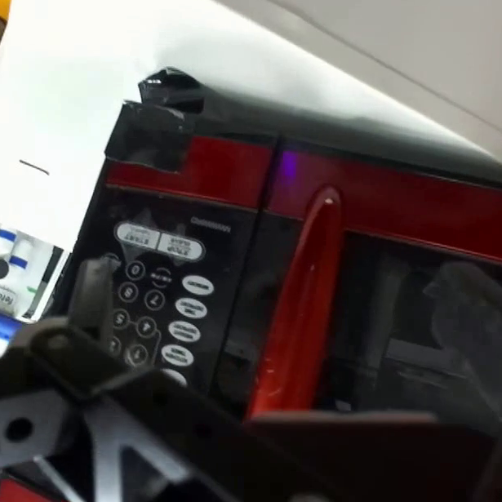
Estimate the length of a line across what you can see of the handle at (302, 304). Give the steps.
Actual size ≈ 2.5 cm
Opposite edges: (278, 298), (331, 311)
Apparent size = √((331 - 278)² + (311 - 298)²) = 55 px
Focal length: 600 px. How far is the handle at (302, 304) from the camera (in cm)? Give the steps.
Distance from the camera = focal length · actual size / apparent size = 600 · 2.5 / 55 = 27.3 cm
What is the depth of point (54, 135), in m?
0.57
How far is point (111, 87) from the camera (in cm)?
42.7
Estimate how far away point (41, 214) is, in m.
0.91
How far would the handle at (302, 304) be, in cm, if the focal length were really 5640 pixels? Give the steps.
Distance from the camera = focal length · actual size / apparent size = 5640 · 2.5 / 55 = 256.4 cm
